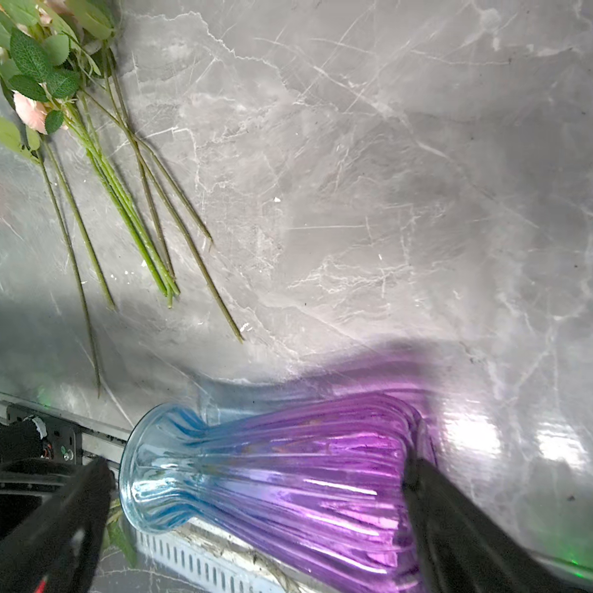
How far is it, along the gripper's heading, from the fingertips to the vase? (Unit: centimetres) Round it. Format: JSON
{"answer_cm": 6}
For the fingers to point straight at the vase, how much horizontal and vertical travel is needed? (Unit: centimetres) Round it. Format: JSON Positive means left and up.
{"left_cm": -2, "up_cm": -9}
